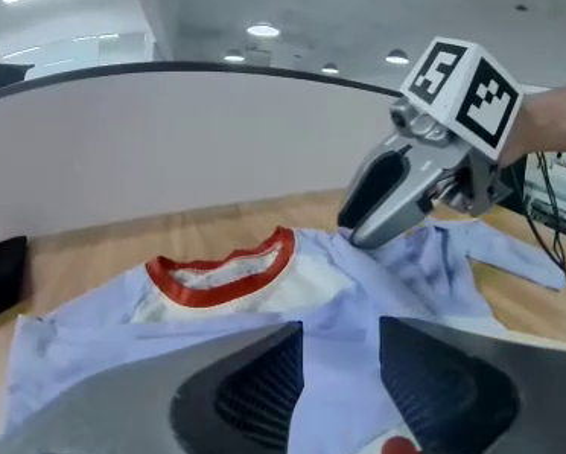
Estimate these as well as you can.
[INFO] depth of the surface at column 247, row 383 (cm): 7.2
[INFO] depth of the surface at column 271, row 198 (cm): 46.8
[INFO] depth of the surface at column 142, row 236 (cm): 33.9
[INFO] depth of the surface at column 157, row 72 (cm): 29.7
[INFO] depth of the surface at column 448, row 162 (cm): 13.5
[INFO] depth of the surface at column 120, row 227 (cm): 36.1
